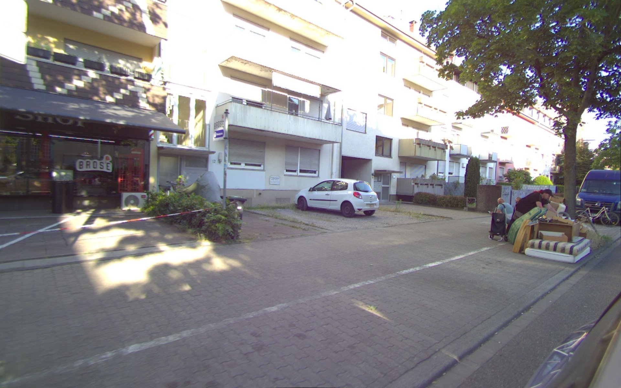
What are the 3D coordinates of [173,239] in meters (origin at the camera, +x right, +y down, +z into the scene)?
(-2.86, 1.02, 6.91)

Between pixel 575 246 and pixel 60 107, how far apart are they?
12407 millimetres

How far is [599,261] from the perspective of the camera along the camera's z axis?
6.86 m

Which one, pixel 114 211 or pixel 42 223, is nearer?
pixel 42 223

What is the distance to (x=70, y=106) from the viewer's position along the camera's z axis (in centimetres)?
865

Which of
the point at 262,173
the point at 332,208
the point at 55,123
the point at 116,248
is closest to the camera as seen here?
the point at 116,248

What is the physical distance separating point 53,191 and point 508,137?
1691 inches

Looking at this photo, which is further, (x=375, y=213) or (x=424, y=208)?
(x=424, y=208)

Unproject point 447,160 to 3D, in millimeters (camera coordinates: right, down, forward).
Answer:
(12644, -2568, 28843)

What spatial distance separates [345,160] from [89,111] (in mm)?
17225

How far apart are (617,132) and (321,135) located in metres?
19.1

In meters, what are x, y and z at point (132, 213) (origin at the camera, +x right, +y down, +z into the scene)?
(-5.67, 0.74, 10.45)

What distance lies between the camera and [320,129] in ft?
53.8

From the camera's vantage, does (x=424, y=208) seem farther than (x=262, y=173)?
Yes

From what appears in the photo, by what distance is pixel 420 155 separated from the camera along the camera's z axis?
79.9 ft

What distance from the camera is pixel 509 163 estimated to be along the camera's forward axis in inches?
1529

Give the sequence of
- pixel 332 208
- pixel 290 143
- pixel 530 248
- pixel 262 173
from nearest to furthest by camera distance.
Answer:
pixel 530 248, pixel 332 208, pixel 262 173, pixel 290 143

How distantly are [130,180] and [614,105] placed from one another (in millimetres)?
16901

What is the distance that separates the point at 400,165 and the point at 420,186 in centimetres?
215

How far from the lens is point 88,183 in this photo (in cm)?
1179

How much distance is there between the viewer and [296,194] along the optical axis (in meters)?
14.9

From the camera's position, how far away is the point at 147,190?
11391 mm

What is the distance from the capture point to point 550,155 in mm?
51000
